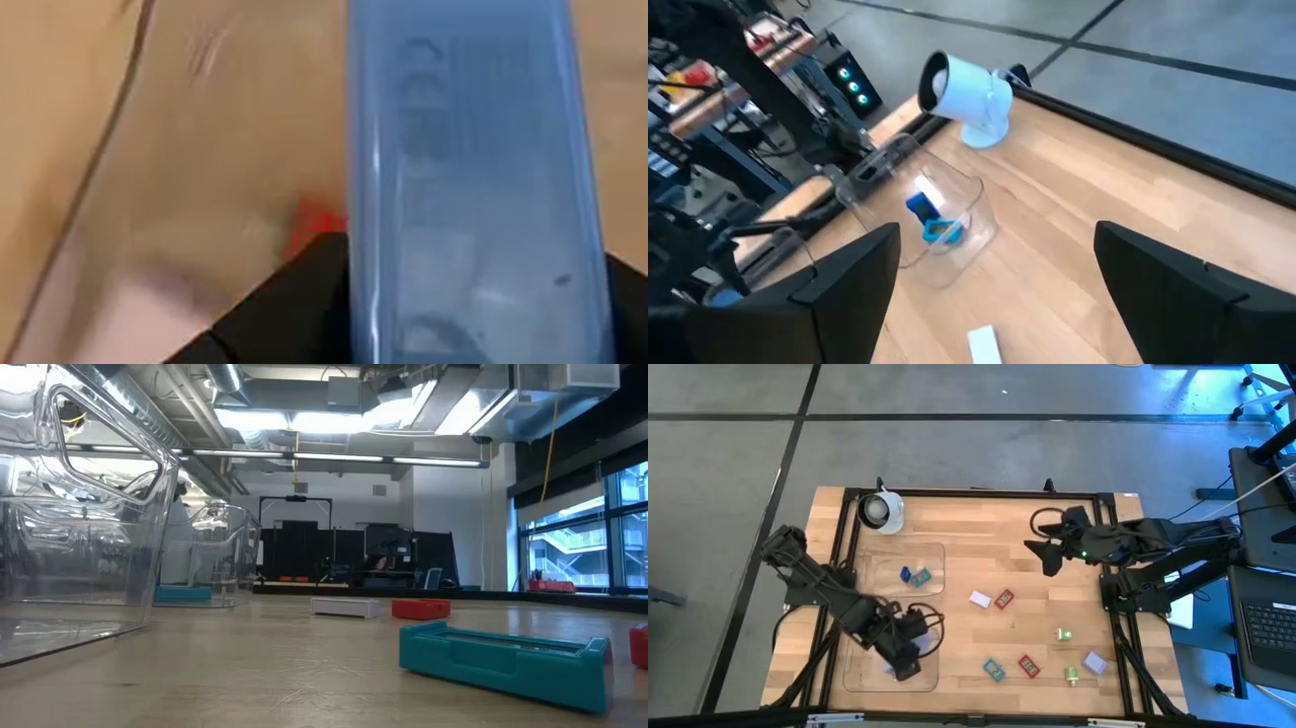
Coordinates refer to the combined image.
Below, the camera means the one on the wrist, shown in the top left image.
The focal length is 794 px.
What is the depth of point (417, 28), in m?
0.091
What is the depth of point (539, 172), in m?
0.085
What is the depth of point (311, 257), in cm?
9.7
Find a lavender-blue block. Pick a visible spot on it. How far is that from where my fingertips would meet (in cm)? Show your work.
Where the fingertips would meet: at (449, 271), depth ≈ 11.0 cm
Lavender-blue block: at (468, 174), depth ≈ 8.5 cm
Forward = object depth - fingertip depth = 8.5 - 11.0 = -2.5 cm
Right of the fingertips ≈ 0.0 cm
Down from the fingertips ≈ -1.5 cm
Straight-line distance = sqrt(forward^2 + right^2 + down^2) = sqrt((-2.5)^2 + 0.0^2 + (-1.5)^2) = 2.9 cm
